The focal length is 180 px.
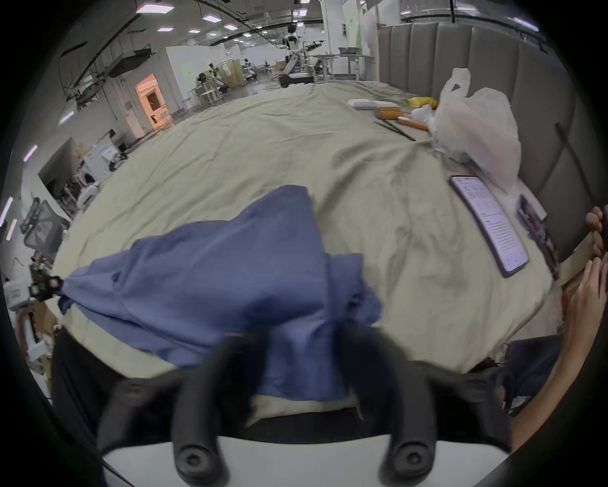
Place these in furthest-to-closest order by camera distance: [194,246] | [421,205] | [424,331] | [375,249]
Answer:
[194,246]
[421,205]
[375,249]
[424,331]

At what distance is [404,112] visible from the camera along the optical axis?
13.66 inches

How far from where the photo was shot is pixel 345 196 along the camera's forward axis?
196 mm

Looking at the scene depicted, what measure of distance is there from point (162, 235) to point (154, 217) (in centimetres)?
3.6

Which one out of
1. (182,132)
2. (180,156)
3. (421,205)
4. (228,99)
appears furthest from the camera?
(228,99)

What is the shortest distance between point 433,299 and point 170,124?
6581 mm

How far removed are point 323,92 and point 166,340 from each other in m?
0.810

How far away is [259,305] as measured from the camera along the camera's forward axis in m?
0.160

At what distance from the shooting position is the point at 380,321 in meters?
0.131

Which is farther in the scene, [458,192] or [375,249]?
[458,192]

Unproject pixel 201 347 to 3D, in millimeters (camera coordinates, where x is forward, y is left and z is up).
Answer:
(155, 112, -112)

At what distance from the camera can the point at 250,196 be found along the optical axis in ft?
0.709

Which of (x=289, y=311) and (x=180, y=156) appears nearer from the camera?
(x=289, y=311)

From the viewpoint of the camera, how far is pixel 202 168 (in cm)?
28.6

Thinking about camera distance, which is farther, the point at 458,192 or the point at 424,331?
the point at 458,192

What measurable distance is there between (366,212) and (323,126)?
247mm

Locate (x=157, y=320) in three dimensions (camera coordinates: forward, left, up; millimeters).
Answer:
(160, 180, -93)

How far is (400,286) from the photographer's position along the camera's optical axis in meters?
0.136

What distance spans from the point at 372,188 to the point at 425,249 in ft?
0.311

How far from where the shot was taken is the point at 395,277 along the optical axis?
5.51 inches

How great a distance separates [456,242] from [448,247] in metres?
0.016

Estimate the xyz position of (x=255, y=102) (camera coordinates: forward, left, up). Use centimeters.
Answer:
(56.2, 19.8, 57.1)

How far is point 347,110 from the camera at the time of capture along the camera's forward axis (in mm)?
365
